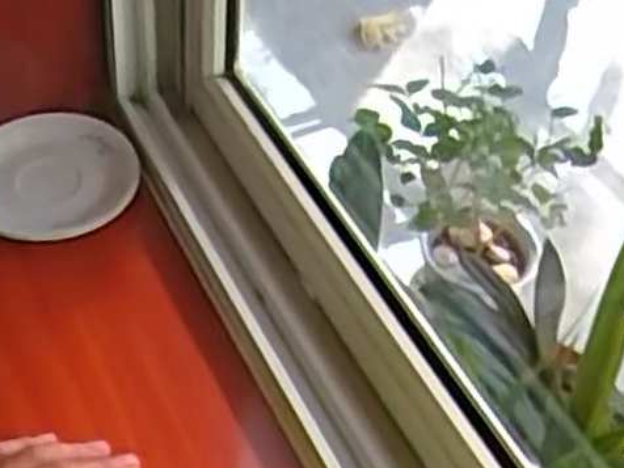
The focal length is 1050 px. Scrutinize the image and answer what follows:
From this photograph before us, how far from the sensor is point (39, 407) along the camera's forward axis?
680 millimetres

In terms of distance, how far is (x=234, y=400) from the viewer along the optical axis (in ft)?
2.372

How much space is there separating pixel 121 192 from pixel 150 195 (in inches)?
0.91

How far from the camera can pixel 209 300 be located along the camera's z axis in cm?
76.3

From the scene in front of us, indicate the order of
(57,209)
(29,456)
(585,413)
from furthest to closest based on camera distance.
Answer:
(585,413) → (57,209) → (29,456)

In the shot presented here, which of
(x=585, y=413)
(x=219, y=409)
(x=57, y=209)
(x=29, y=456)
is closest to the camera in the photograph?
(x=29, y=456)

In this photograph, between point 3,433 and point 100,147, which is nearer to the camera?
point 3,433

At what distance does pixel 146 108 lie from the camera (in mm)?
892

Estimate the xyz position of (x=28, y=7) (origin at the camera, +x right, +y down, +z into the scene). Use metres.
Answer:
(-0.343, -0.274, 1.227)

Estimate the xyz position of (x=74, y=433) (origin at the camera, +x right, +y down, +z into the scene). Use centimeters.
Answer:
(-15.6, 13.1, 67.8)

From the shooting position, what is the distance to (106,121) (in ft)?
2.808

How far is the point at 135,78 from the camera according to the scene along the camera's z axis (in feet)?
2.959

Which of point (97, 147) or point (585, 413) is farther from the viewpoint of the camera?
point (585, 413)

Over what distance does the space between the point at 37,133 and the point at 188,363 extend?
26.0 centimetres

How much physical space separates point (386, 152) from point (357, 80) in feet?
2.809

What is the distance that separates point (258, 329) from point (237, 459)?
109mm

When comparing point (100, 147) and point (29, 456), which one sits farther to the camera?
point (100, 147)

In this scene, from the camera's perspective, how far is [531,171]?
1.558 metres

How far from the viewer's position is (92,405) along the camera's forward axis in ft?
2.251

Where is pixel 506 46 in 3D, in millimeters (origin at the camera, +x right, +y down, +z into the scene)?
(428, -417, 2369)

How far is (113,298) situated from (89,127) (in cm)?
18.6

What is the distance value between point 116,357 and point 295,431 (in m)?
0.134

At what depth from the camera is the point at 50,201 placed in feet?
2.648
